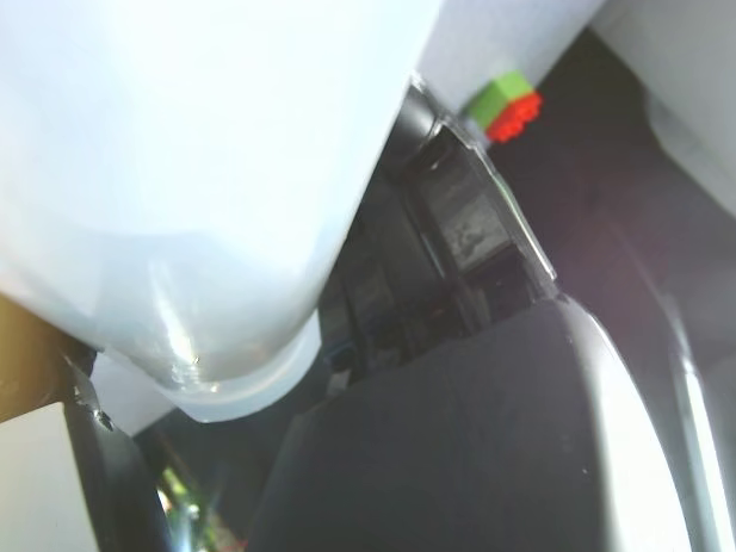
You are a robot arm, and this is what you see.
<question>Pick the farther one: the point at (x=496, y=93) or the point at (x=678, y=61).
[A] the point at (x=678, y=61) [B] the point at (x=496, y=93)</question>
<answer>A</answer>
<question>How far does the camera sit from the point at (x=700, y=121)?
[A] 332 millimetres [B] 192 millimetres</question>
<answer>A</answer>
<question>Checking: how far is the point at (x=678, y=61) from the point at (x=482, y=99)?
[A] 803 millimetres [B] 99 millimetres [C] 400 millimetres [D] 200 millimetres</question>
<answer>D</answer>
<question>Which is more close to camera, the point at (x=665, y=66) or the point at (x=482, y=99)?
[A] the point at (x=665, y=66) [B] the point at (x=482, y=99)</question>
<answer>B</answer>
<question>Need depth of the point at (x=722, y=123) from the camera.
[A] 1737 millimetres [B] 320 millimetres [C] 563 millimetres [D] 989 millimetres</question>
<answer>B</answer>
<question>How far is the point at (x=700, y=121) away from the point at (x=665, y=66)?
[A] 59 millimetres [B] 85 millimetres [C] 40 millimetres [D] 123 millimetres</question>
<answer>A</answer>
